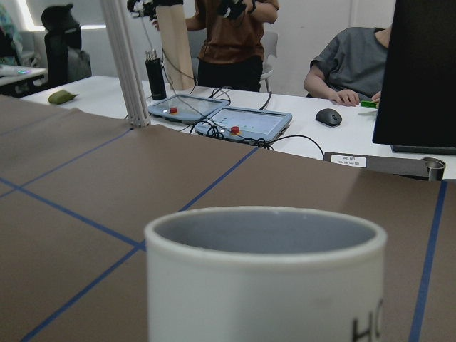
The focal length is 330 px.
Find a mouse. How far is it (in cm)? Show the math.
Pixel: (328, 117)
Opposite edges: (318, 111), (341, 122)
Apparent span = sqrt((341 - 318)^2 + (122 - 111)^2) = 25 px
Real span: about 9.4 cm
Distance from the camera = focal length * real span / apparent span = 330 * 9.4 / 25 = 124.1 cm
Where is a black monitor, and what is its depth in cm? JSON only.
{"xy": [425, 71], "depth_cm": 62.2}
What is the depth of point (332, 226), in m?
0.153
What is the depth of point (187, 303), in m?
0.099
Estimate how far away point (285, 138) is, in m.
1.092
